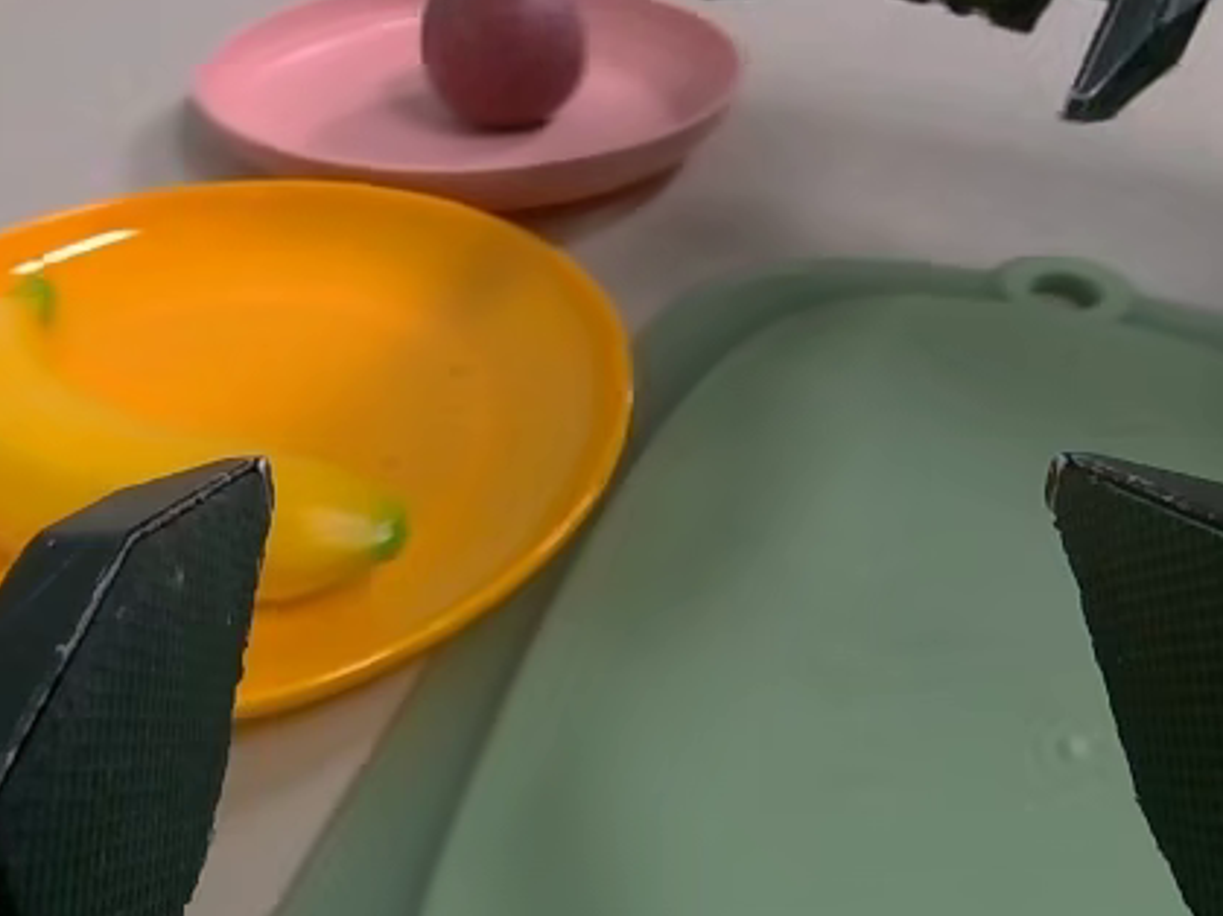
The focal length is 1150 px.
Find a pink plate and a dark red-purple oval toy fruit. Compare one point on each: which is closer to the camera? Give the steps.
Pink plate: at (319, 86), depth ≈ 45.3 cm
Dark red-purple oval toy fruit: at (503, 24), depth ≈ 39.7 cm
Comparison: 39.7 < 45.3
Closer: dark red-purple oval toy fruit
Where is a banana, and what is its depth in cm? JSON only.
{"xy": [10, 447], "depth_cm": 23.6}
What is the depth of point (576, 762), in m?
0.189
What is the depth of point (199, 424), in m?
0.274
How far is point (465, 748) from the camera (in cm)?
19.2
